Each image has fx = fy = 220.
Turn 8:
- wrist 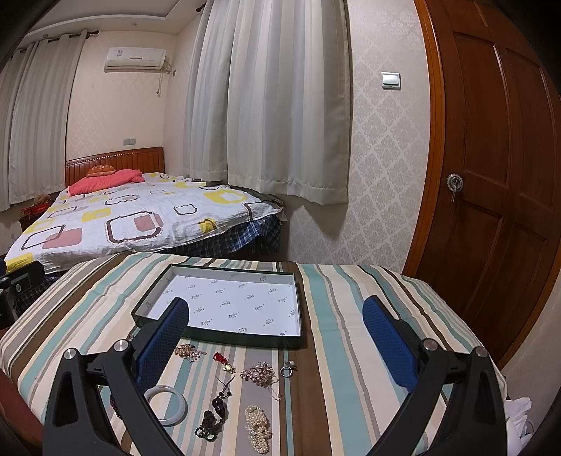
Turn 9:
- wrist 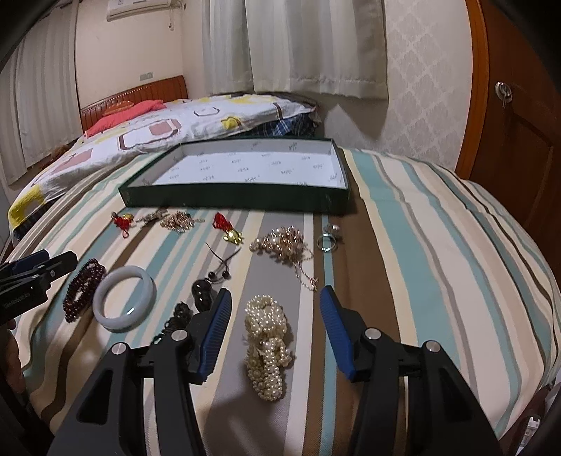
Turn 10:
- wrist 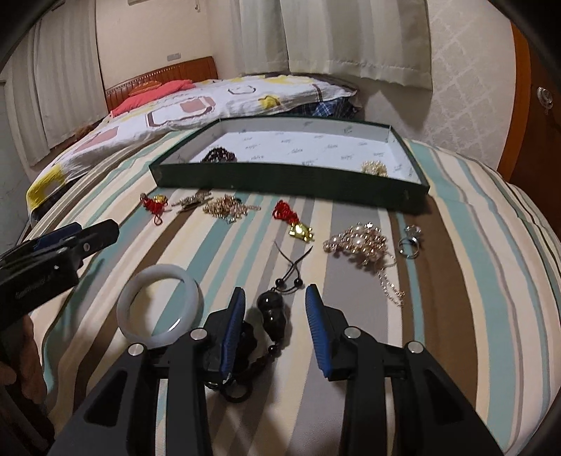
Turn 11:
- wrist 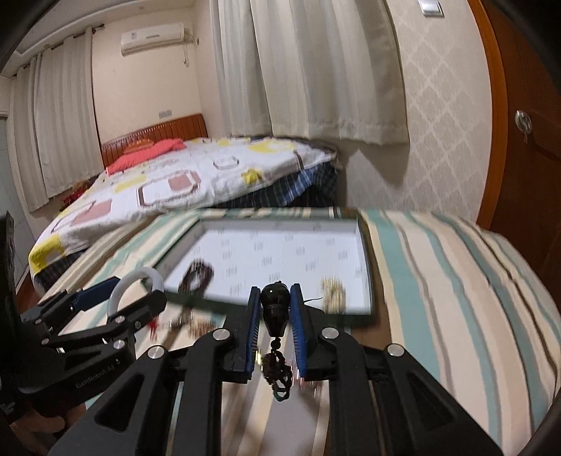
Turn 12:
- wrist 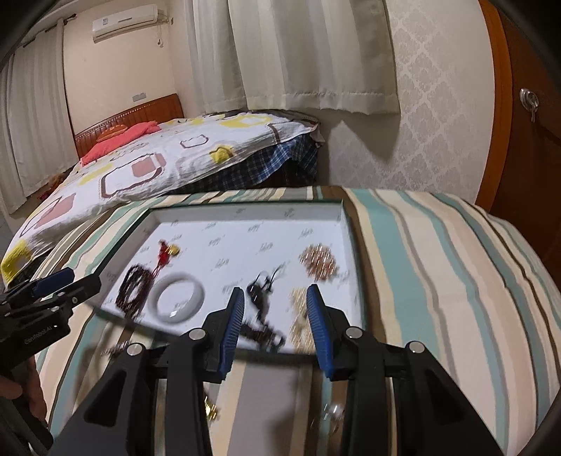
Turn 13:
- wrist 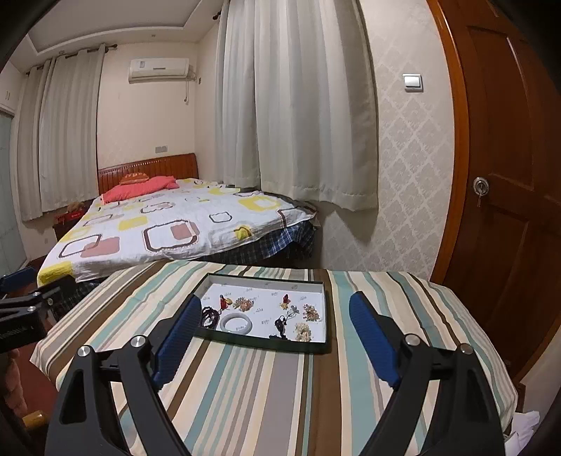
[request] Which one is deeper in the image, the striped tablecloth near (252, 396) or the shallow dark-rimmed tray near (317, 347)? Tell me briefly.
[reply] The shallow dark-rimmed tray sits farther back.
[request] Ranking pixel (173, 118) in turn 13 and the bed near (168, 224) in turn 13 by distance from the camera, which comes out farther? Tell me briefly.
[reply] Pixel (173, 118) in turn 13, by depth.
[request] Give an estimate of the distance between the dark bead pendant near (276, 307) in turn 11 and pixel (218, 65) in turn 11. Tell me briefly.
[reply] About 197.1 cm.
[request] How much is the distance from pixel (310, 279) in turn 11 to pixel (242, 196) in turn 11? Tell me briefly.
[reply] Approximately 59.6 cm.
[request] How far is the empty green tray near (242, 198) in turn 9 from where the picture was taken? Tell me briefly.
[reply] Estimated at 24.4 cm.
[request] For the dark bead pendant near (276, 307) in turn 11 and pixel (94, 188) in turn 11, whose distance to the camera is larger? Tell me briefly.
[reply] Pixel (94, 188) in turn 11 is the farther one.
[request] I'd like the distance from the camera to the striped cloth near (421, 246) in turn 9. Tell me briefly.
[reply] I'd say 19.4 cm.
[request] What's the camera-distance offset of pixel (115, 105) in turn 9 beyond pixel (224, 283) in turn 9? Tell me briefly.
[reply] Around 126.0 cm deeper.
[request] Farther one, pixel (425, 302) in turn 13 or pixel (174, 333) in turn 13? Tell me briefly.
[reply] Looks like pixel (425, 302) in turn 13.
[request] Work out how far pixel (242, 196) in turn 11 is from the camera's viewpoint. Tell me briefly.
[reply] About 82.5 cm.
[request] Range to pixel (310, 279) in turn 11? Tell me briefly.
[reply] Roughly 30.2 cm from the viewpoint.
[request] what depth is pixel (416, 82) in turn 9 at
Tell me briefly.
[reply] The camera is 49.5 cm from pixel (416, 82) in turn 9.
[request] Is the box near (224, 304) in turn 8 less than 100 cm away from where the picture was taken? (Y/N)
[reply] Y
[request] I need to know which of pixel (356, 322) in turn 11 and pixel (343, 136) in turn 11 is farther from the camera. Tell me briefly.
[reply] That would be pixel (343, 136) in turn 11.
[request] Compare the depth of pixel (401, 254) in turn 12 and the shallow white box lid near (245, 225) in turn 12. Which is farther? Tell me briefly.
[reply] The shallow white box lid near (245, 225) in turn 12 is the more distant one.
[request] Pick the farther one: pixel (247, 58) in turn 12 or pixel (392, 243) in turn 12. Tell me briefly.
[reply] I think pixel (247, 58) in turn 12.
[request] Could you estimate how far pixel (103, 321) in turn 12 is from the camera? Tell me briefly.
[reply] Estimated at 19.5 cm.
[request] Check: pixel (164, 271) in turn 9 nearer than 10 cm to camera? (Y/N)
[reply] N
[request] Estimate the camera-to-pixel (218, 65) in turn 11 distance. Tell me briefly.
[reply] 130.4 cm from the camera.
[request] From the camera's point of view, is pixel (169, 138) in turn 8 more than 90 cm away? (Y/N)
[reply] Y
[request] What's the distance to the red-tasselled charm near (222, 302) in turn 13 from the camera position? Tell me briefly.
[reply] The red-tasselled charm near (222, 302) in turn 13 sits about 51.6 cm away.
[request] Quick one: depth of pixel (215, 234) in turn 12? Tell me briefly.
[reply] Its depth is about 30.7 cm.
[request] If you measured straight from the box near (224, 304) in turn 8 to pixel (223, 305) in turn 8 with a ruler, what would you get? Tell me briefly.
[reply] I'd say 0.3 cm.
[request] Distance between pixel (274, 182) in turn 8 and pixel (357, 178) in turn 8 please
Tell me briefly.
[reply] I'd say 42.5 cm.
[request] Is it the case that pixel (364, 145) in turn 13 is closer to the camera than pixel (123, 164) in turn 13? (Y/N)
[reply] Y
